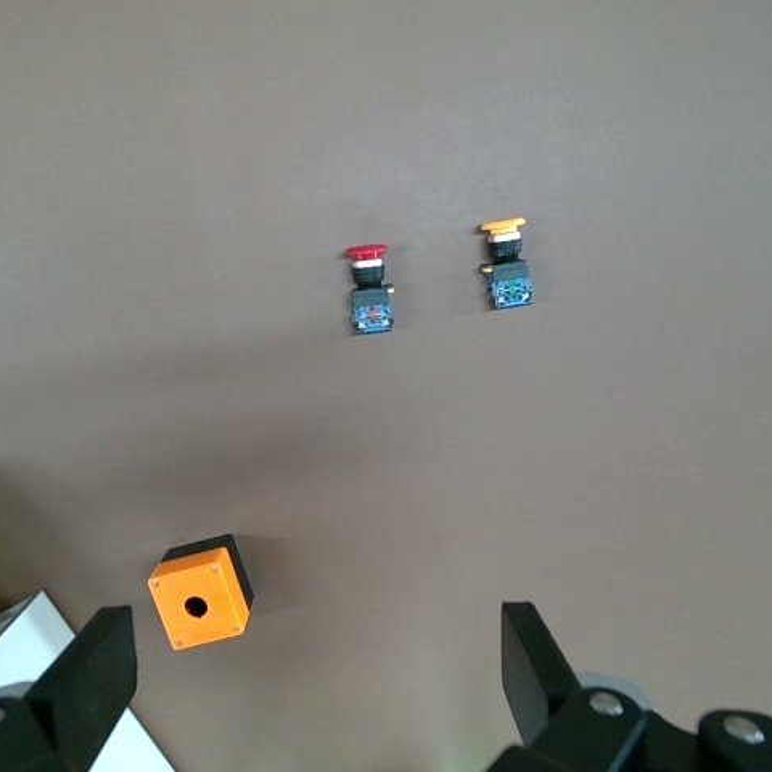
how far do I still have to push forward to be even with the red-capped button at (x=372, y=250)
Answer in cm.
approx. 40.5 cm
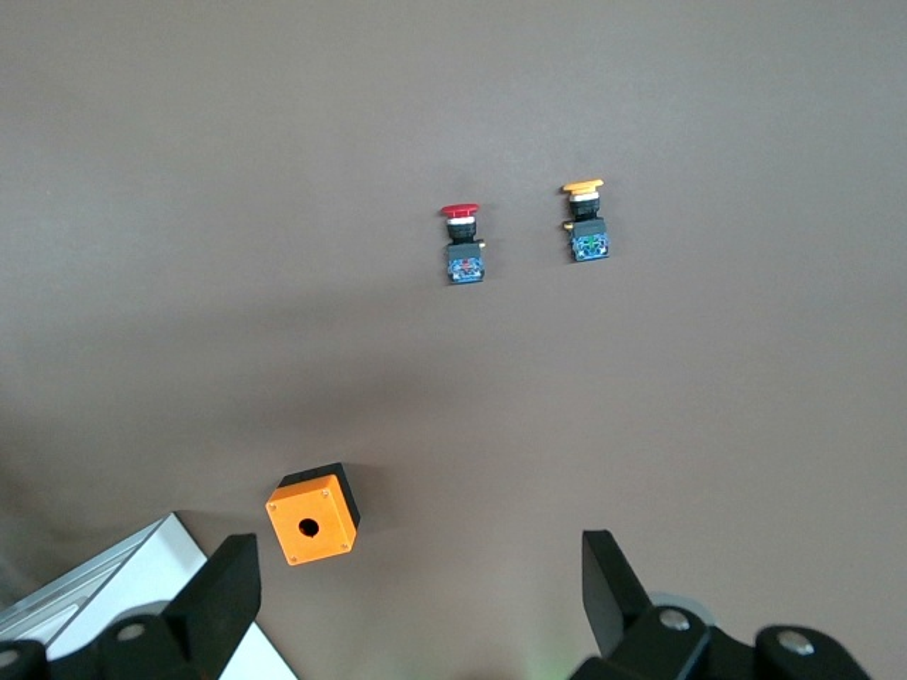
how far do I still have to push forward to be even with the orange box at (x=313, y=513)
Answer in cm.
approx. 39.4 cm
